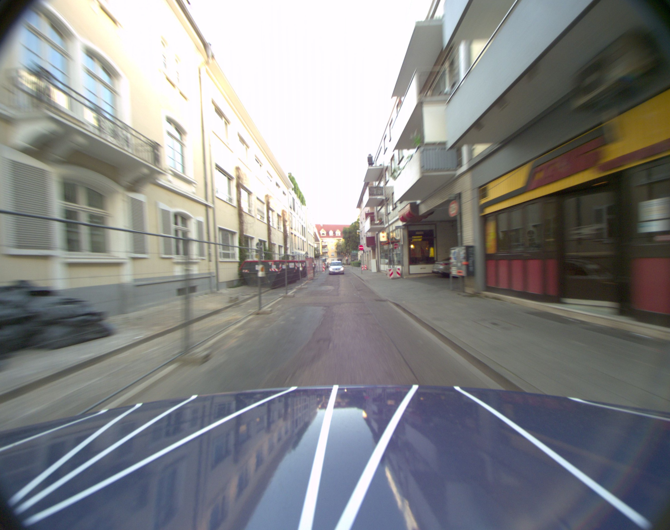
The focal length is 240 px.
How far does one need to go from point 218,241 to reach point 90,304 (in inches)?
340

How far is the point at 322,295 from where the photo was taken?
452 inches

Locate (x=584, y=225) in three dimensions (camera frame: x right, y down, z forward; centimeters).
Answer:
(580, -99, 550)

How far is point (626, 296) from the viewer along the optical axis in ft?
13.7

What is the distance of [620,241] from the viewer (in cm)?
464

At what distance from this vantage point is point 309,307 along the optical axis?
876 cm

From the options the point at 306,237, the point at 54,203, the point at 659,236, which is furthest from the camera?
the point at 306,237

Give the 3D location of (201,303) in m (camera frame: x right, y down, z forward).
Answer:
(-5.99, 1.57, 10.43)

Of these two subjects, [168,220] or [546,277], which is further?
[168,220]

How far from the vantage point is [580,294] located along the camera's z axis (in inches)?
202

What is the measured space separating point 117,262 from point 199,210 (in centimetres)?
556

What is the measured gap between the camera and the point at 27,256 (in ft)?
17.2

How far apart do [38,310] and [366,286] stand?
13.3m

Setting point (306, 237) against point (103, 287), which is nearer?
point (103, 287)

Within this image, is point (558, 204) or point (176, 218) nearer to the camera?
point (558, 204)

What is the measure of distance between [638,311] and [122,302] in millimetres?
12252

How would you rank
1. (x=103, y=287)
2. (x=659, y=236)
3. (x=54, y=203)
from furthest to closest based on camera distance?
(x=103, y=287)
(x=54, y=203)
(x=659, y=236)

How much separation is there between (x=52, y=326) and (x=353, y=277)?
20145mm

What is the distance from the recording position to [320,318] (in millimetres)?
6969

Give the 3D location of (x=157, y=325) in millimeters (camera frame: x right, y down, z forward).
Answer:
(-5167, 1665, 6806)

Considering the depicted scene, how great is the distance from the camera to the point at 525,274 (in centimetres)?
606

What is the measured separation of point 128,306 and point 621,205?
1293 cm

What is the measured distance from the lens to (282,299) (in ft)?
35.1
